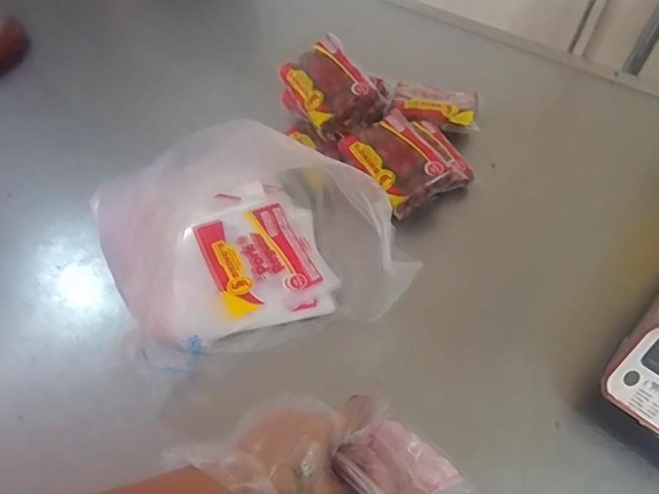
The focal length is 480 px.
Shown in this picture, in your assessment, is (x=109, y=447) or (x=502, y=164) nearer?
(x=109, y=447)

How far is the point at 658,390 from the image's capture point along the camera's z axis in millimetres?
455

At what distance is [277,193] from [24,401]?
0.376 m

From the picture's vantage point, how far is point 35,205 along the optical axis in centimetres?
66.4

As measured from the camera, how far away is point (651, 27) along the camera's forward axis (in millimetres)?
1678

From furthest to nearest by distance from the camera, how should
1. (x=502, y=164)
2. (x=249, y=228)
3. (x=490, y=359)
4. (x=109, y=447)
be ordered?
(x=502, y=164) > (x=249, y=228) > (x=490, y=359) > (x=109, y=447)

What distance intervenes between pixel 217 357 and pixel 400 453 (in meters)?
0.211

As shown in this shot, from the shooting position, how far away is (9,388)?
19.19 inches

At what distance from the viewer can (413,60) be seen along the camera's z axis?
4.244ft

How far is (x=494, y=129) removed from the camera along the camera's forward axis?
0.826m

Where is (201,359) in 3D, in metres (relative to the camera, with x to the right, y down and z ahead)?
(-0.138, 0.122, 0.502)

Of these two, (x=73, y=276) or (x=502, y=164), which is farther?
(x=502, y=164)

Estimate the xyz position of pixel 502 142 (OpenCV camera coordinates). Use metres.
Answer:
(0.269, -0.159, 0.792)

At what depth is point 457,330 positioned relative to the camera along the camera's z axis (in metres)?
0.582

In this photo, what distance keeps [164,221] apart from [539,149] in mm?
595

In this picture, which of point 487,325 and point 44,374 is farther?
point 487,325

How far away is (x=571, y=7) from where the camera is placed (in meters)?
2.004

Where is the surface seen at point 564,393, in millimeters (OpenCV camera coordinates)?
(250, 159, 515)

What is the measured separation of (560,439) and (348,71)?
0.547m

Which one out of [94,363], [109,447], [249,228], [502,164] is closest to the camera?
[109,447]

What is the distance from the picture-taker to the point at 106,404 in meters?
0.474

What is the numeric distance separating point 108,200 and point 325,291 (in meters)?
0.288

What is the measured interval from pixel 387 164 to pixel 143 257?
0.342 m
